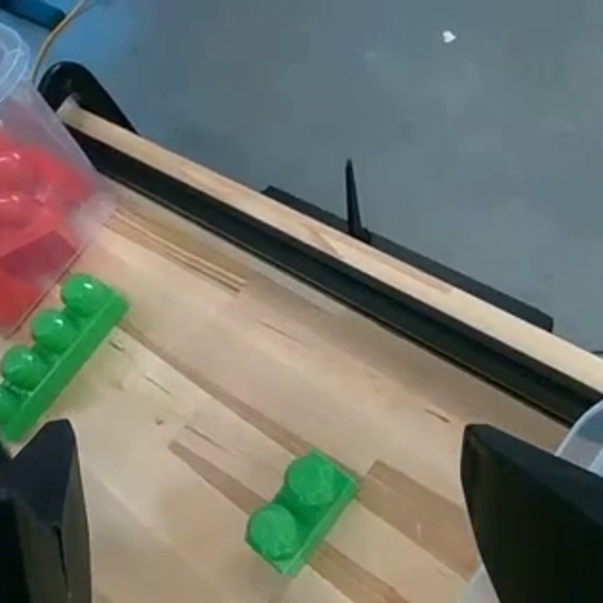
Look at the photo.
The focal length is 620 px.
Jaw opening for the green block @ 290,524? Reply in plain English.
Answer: 1.3 inches, roughly.
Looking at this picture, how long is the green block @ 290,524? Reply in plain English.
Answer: I make the green block @ 290,524 about 2.4 inches.
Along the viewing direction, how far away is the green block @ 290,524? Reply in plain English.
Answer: Approximately 12.5 inches.
